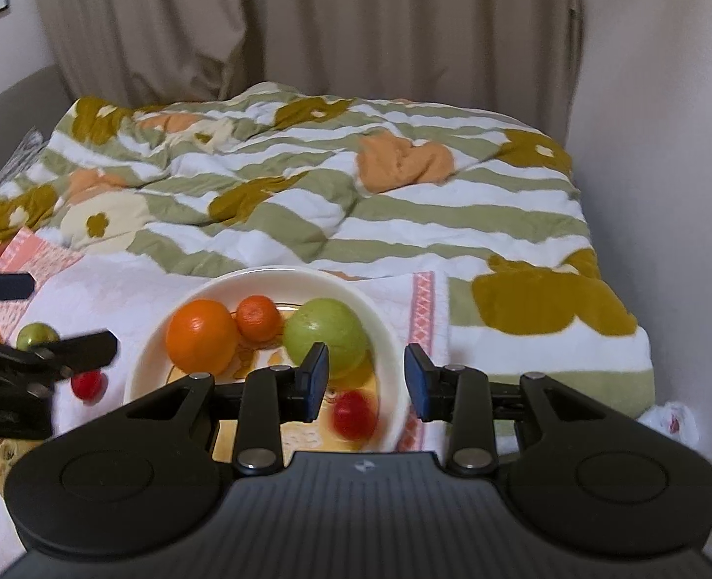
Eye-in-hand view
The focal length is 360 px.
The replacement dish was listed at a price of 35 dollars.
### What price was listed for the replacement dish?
35 dollars

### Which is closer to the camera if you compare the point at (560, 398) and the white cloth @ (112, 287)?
the point at (560, 398)

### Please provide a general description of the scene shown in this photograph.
A dark gripper is positioned above a pale, round dish holding several round, fruit-like items in orange, green and red. The dish rests on a light cloth, with a striped and patterned bedspread behind it. Curtains hang in the background, and a plain wall stands on the right.

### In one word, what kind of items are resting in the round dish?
Fruit

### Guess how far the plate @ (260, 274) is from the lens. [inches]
11.5 in

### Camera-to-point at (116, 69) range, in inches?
43.5 in

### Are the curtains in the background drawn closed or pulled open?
Drawn closed

